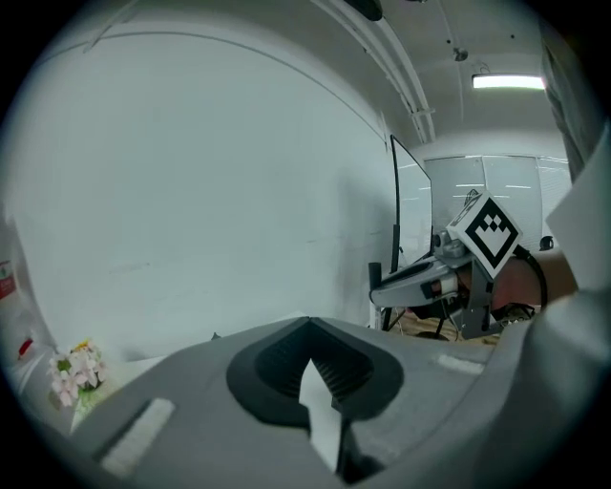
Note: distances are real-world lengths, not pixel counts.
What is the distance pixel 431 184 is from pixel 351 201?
2135mm

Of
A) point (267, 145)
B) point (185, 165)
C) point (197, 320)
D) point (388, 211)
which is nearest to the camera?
point (185, 165)

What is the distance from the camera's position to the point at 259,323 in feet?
1.843

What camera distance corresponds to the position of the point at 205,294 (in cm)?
42.4

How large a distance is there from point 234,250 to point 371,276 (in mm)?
457

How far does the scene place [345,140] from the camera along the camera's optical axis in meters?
0.830

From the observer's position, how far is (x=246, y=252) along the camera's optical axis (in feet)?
1.684

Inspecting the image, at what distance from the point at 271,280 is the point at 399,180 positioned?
87.4cm

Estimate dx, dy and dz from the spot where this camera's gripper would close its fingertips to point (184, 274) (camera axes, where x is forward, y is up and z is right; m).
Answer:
(0.267, -0.042, -0.398)

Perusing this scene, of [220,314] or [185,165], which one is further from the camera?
[220,314]

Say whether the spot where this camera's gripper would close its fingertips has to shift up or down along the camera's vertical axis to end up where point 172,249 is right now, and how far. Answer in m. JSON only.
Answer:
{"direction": "up", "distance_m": 0.039}

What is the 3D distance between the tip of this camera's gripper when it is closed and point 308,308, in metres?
0.704

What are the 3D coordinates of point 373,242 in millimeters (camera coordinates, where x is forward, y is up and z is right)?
(1148, 24, 570)

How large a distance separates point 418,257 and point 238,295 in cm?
134.1

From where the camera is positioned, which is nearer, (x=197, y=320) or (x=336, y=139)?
(x=197, y=320)

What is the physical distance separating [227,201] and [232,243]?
14.5 cm

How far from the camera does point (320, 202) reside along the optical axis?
2.396ft

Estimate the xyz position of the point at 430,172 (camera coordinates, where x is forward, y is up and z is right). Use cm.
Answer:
(181.6, 121.8, 207.4)

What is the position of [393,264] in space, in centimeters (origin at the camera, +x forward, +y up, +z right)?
(76.2, -11.2, 51.1)

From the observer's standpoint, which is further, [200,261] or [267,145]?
[267,145]

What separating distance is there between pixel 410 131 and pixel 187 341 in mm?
3638

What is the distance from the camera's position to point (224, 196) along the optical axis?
442 mm

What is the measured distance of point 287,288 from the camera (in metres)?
0.649

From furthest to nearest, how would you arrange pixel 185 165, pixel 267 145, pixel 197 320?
pixel 267 145, pixel 197 320, pixel 185 165

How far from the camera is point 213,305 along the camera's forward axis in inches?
17.35

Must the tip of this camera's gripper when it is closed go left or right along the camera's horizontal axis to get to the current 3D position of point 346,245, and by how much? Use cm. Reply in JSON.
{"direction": "right", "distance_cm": 24.8}

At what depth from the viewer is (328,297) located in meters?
0.847
